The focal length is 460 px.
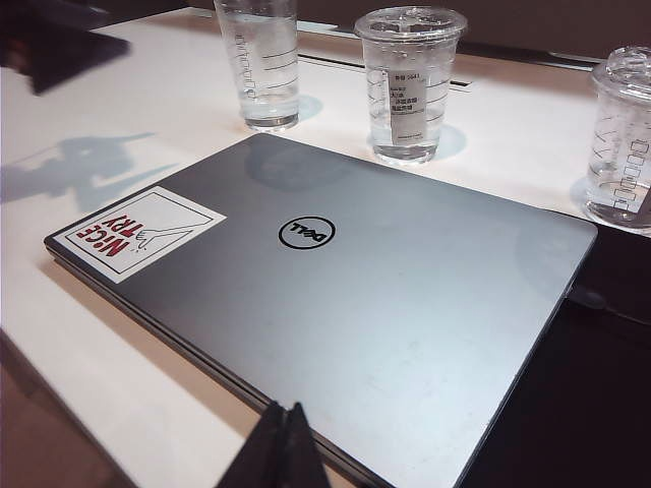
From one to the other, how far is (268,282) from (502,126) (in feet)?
1.129

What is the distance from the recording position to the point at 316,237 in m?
0.315

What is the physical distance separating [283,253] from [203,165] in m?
0.158

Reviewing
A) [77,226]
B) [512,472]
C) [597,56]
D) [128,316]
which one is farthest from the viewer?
[597,56]

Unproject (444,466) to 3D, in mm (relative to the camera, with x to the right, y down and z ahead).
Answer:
(45, 90, 187)

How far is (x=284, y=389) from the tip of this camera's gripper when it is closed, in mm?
129

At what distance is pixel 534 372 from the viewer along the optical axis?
23.9cm

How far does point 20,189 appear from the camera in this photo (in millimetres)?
442

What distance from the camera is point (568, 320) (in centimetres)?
26.4

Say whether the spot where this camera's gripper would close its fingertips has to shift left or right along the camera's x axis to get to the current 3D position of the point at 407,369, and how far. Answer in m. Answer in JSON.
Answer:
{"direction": "right", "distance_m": 0.046}

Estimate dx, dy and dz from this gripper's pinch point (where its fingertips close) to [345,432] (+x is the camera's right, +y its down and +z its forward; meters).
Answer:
(0.015, 0.045, 0.105)

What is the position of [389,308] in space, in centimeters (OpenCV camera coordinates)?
(3.2, 3.7, 25.7)

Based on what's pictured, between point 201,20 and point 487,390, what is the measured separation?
3.485 feet

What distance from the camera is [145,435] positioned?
0.228 m

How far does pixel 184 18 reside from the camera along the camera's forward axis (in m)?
1.068

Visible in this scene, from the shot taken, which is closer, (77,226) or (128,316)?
(128,316)

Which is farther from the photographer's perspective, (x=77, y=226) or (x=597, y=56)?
(x=597, y=56)

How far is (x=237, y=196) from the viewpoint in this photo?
14.34 inches

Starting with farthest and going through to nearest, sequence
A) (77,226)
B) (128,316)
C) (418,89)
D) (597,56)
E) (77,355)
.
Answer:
(597,56) → (418,89) → (77,226) → (128,316) → (77,355)

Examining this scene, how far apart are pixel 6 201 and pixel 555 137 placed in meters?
0.530

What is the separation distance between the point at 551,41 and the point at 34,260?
0.652 m

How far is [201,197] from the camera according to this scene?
14.48 inches

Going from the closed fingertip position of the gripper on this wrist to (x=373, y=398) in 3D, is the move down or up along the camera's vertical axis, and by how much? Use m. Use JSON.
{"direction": "down", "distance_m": 0.034}

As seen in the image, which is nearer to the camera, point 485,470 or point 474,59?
point 485,470

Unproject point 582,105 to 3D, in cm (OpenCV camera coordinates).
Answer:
(28.7, -15.7, 53.2)

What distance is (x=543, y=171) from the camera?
416 millimetres

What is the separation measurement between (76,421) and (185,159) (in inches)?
11.76
